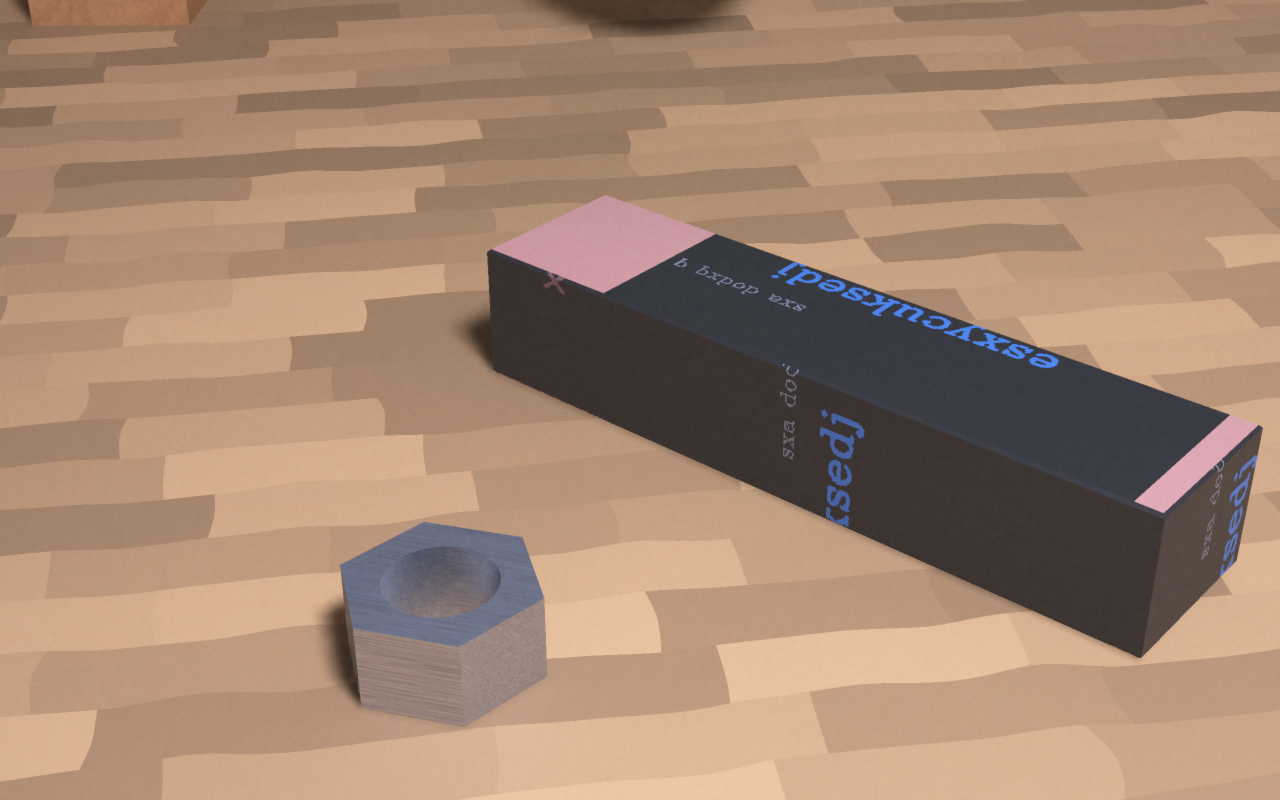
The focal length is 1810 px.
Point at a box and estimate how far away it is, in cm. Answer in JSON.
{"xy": [883, 416], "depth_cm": 39.9}
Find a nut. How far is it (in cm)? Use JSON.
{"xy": [445, 650], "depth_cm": 35.2}
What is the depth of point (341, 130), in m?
0.633
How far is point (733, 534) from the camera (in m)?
0.419
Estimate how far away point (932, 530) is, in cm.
40.2
